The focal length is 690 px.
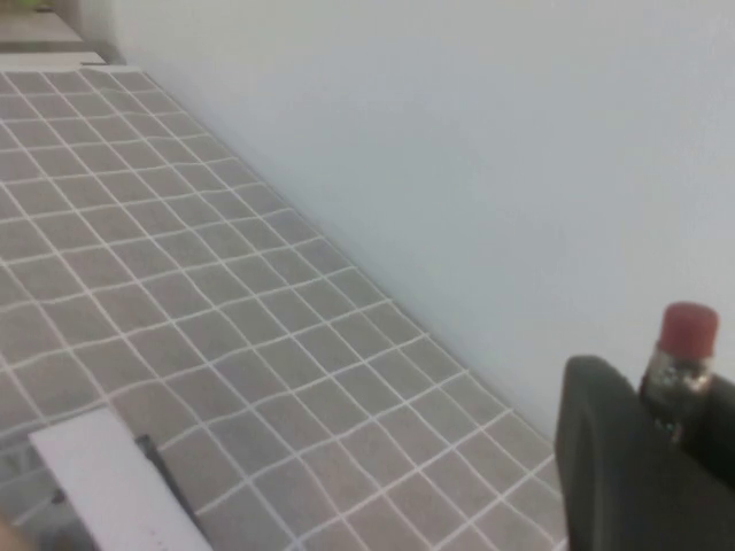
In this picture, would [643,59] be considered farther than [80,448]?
Yes

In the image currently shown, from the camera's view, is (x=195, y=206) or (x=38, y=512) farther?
(x=195, y=206)

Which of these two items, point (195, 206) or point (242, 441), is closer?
point (242, 441)

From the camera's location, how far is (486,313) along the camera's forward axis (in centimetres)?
55.5

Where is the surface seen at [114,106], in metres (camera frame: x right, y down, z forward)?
(-0.249, -0.182, 0.715)

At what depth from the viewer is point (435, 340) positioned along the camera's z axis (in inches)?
22.92

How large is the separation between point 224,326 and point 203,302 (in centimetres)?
2.8

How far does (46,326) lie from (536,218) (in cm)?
34.1

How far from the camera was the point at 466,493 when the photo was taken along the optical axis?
462 mm

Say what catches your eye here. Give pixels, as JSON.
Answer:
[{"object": "red-capped pen", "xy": [688, 331]}]

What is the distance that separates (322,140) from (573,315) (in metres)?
0.277

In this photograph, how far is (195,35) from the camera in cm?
72.8

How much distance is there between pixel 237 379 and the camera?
18.48 inches

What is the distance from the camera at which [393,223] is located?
59.7 centimetres

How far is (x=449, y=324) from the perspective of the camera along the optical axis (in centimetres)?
58.3

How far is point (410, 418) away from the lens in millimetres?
499

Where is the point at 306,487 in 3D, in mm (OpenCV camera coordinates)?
(-31, 123, 418)

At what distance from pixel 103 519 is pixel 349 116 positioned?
0.385 metres
